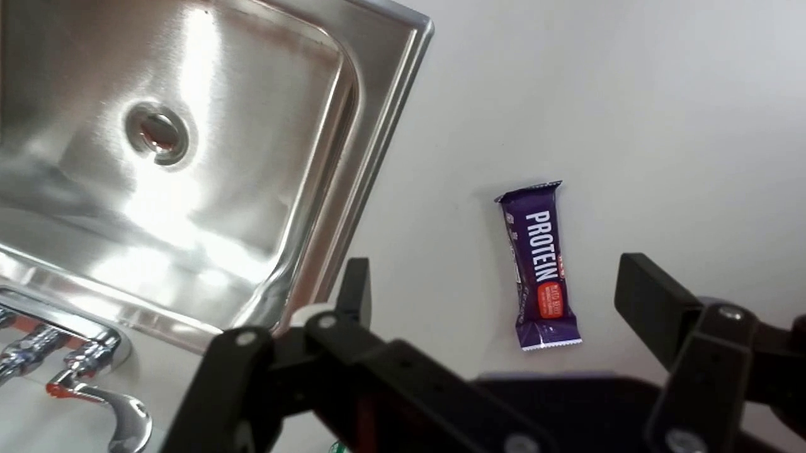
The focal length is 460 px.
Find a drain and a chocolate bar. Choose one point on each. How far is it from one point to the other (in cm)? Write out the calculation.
Drain: pixel (155, 126), depth ≈ 48.8 cm
Chocolate bar: pixel (546, 329), depth ≈ 37.4 cm
Difference across the image ≈ 42.5 cm
Depth difference = 48.8 - 37.4 = 11.4 cm
Total distance = sqrt(difference across the image^2 + depth difference^2) = sqrt(42.5^2 + 11.4^2) = 44.0 cm
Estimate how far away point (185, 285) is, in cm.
48.9
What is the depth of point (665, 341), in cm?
12.9
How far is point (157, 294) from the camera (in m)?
0.480
